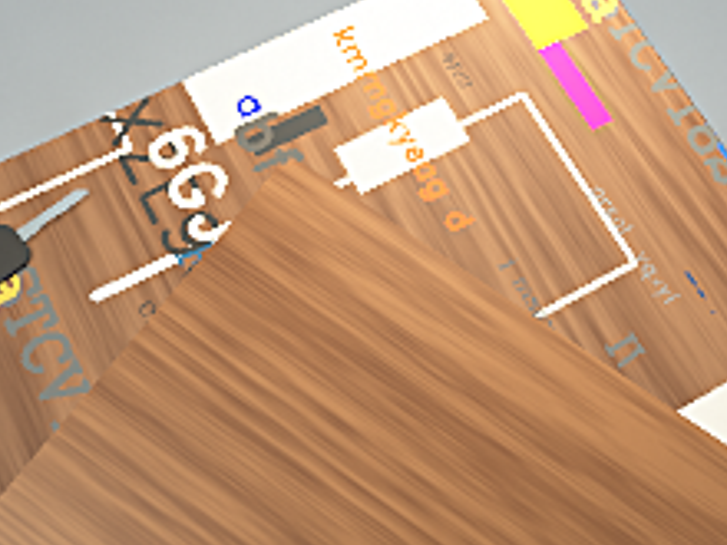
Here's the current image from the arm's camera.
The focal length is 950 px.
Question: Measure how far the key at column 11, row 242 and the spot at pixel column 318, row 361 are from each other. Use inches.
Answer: The actual distance between the key at column 11, row 242 and the spot at pixel column 318, row 361 is close to 5.3 inches.

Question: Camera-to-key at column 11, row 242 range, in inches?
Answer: The key at column 11, row 242 appears at a camera distance of 15.6 inches.

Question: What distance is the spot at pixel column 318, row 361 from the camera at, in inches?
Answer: The picture puts the spot at pixel column 318, row 361 at a depth of 14.9 inches.

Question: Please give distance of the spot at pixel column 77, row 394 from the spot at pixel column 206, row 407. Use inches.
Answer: The Euclidean distance from the spot at pixel column 77, row 394 to the spot at pixel column 206, row 407 measures 2.0 inches.

